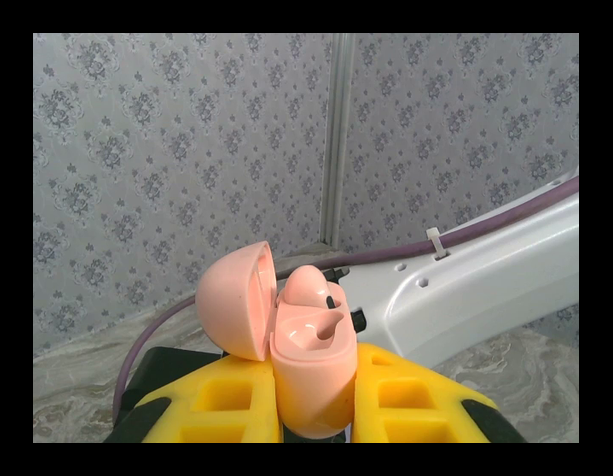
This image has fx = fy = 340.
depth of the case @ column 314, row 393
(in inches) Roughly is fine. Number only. 3
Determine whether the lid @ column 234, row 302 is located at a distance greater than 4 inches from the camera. nope
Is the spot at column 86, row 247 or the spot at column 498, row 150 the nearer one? spot at column 86, row 247
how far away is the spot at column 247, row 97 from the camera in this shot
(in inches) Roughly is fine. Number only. 27
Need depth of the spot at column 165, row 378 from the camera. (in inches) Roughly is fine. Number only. 8
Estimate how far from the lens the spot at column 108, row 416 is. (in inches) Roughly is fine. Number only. 17
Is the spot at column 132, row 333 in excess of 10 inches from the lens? yep
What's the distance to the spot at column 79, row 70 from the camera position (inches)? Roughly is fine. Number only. 18
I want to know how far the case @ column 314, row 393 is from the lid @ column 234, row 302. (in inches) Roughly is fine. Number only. 1
